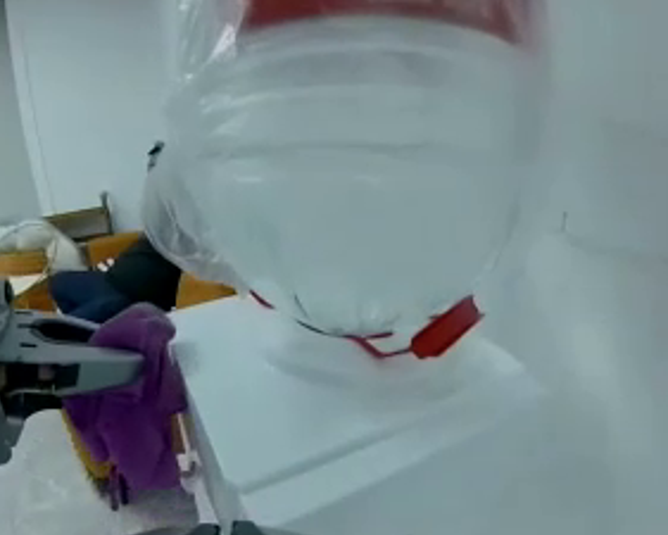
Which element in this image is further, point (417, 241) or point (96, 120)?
point (96, 120)

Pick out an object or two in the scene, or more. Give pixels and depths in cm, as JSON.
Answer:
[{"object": "red-labelled bottle", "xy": [357, 60], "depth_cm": 17.3}, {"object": "cloth", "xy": [141, 398], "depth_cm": 25.1}]

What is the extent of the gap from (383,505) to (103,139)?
3008mm

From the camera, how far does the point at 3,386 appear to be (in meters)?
0.159

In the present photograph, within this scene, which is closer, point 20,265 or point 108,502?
point 108,502

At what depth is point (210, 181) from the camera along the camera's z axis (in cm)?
21.6

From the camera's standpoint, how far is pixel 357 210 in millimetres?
199

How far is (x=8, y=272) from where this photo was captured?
1.634 m

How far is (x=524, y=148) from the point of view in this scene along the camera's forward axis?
22.4cm

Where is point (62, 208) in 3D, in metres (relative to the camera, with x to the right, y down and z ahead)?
(-2.060, -0.577, 2.345)

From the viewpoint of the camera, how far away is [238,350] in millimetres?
289

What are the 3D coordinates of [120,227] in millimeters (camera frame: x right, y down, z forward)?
(-1674, -394, 2581)

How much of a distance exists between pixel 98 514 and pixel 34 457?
0.443m

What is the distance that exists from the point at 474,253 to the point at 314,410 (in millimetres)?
144

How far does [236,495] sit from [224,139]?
20.5cm

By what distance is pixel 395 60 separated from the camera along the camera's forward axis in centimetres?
17.3

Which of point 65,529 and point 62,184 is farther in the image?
point 62,184

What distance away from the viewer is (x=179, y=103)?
20.6 cm
